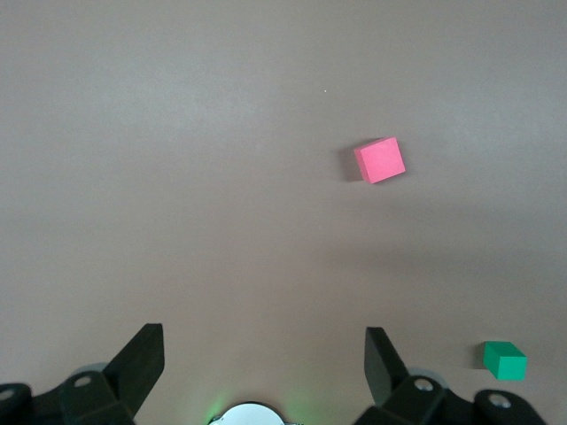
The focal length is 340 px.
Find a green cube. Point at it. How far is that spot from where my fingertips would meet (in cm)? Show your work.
Where the fingertips would meet: at (264, 346), depth ~ 16.4 cm
Green cube: at (503, 359), depth ~ 62.9 cm
Ahead = object depth - fingertip depth = 62.9 - 16.4 = 46.5 cm
Right of the fingertips ~ 41.2 cm
Down from the fingertips ~ 20.3 cm
Distance = sqrt(ahead**2 + right**2 + down**2) = sqrt(46.5**2 + 41.2**2 + 20.3**2) = 65.4 cm
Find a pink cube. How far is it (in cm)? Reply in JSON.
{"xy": [381, 158], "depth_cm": 55.4}
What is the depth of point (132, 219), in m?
0.647
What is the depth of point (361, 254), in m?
0.648
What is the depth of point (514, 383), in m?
0.693
